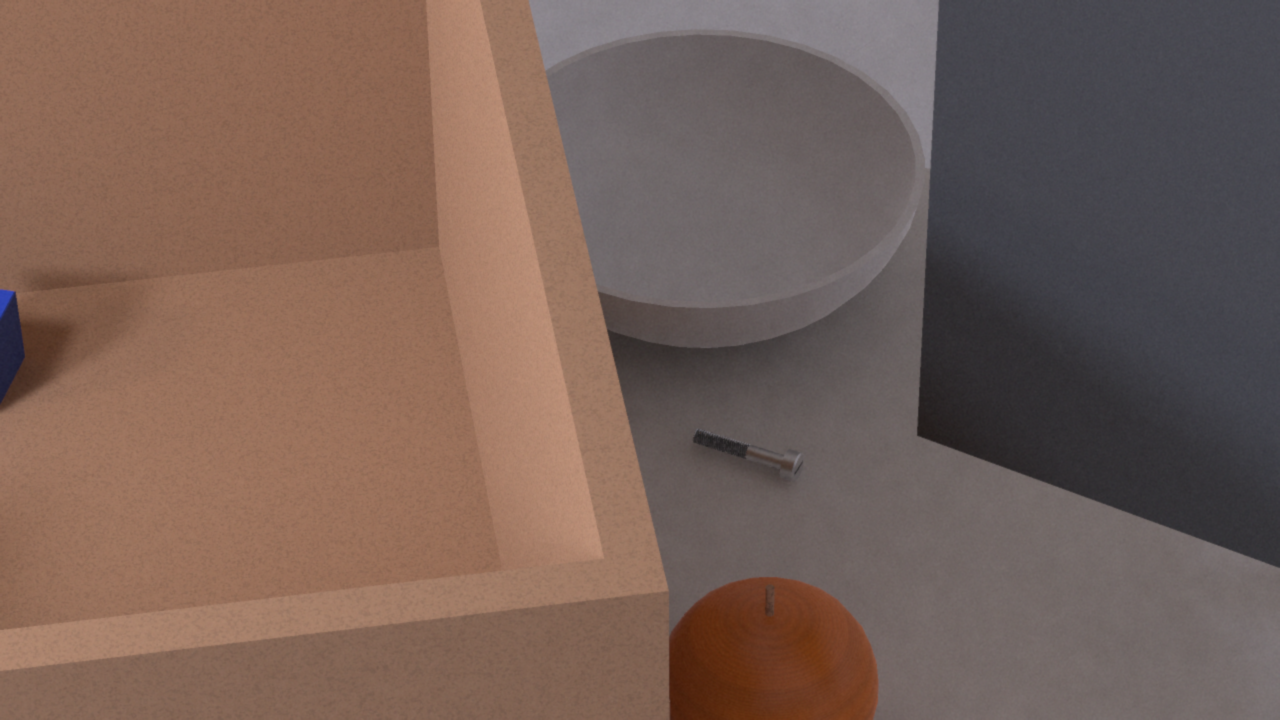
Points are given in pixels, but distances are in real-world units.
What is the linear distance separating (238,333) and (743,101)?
0.190m

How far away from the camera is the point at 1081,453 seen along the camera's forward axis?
109.1cm

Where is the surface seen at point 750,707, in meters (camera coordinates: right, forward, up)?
(0.031, 1.124, -0.096)

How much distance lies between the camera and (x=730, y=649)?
112.9 centimetres

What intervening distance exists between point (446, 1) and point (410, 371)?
0.150m

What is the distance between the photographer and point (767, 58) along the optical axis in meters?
1.357

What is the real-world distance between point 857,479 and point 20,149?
28.5 centimetres

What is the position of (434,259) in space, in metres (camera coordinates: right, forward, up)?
(-0.068, 1.337, 0.033)

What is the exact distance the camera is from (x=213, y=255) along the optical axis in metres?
1.328

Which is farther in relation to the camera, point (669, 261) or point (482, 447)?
point (669, 261)

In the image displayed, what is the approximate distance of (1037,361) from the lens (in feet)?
3.539

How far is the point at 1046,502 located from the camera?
125.2 centimetres

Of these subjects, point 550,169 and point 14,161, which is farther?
point 14,161

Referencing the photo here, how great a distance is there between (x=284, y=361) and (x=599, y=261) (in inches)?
4.36

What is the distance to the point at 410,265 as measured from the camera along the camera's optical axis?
1334mm

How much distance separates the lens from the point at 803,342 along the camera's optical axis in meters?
1.309

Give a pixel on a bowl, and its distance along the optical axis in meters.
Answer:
(731, 182), 1.361 meters

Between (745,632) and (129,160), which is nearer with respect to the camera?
(745,632)
